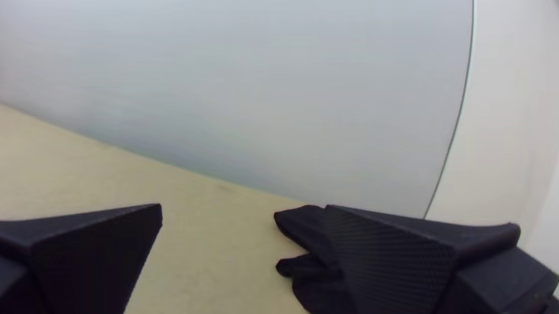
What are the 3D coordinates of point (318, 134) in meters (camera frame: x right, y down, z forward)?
(0.093, -0.052, 0.618)

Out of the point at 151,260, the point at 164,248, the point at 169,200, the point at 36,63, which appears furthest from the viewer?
the point at 36,63

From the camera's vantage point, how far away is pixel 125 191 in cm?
36.6

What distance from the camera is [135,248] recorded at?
76mm

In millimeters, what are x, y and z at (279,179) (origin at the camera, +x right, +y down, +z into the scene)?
(0, 53, 634)

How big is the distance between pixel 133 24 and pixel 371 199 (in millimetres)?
760

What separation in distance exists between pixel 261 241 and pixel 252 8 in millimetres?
493

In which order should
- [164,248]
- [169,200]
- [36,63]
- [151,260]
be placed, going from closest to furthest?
[151,260] < [164,248] < [169,200] < [36,63]

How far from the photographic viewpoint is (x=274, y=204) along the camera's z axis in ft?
1.694

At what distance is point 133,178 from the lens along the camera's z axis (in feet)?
1.370

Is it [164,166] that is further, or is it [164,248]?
[164,166]

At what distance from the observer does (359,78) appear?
59.5 cm

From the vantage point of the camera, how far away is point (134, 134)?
1.882 feet

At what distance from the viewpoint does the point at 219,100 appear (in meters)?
0.577

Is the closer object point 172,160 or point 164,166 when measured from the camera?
point 164,166

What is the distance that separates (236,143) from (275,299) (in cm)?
40.4

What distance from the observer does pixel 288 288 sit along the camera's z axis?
0.285 metres

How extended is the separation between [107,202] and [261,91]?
15.77 inches

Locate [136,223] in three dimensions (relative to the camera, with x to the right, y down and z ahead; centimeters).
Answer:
(-4.7, 2.3, 7.6)

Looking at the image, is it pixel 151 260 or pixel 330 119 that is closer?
pixel 151 260

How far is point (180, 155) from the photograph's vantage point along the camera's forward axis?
0.598 meters

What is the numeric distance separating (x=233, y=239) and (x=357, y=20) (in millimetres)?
554

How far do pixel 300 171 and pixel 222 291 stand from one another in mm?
415
